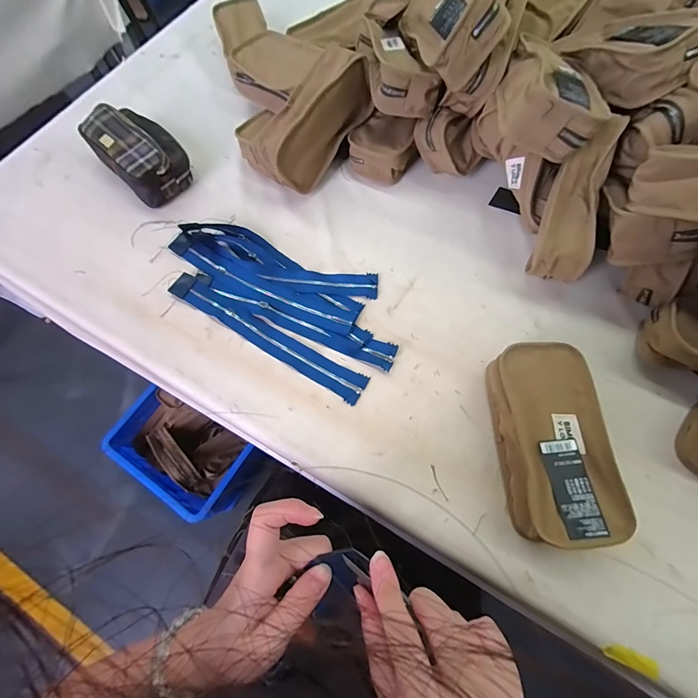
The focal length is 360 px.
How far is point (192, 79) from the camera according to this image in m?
0.664

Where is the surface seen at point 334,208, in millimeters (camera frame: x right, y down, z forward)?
(-22, -209, 529)

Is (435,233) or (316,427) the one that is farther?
(435,233)

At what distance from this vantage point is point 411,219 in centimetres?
51.6

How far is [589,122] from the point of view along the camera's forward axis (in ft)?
1.123

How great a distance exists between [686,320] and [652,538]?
0.227m

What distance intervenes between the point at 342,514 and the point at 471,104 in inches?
24.06

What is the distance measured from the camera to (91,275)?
1.631ft

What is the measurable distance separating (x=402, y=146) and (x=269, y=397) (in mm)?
390

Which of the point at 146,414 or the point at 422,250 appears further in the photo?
the point at 146,414

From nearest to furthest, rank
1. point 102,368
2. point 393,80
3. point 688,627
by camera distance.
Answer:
point 688,627 → point 393,80 → point 102,368

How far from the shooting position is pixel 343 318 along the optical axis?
449 mm

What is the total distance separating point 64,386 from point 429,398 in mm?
1562

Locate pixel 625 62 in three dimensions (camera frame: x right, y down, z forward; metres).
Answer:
(0.288, -0.298, 0.370)

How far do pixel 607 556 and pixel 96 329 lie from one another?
622 millimetres

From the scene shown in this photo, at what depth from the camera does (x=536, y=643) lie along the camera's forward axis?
3.468ft

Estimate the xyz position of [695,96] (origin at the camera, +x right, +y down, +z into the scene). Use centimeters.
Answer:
(34.9, -25.5, 35.8)

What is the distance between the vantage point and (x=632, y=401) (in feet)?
1.306

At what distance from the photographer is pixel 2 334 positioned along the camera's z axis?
49.53 inches

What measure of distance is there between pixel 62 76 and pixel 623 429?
5.158 feet

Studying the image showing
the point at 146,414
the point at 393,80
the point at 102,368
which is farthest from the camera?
the point at 102,368

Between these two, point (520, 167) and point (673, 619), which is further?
point (520, 167)

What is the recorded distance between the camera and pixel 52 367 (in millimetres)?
1351
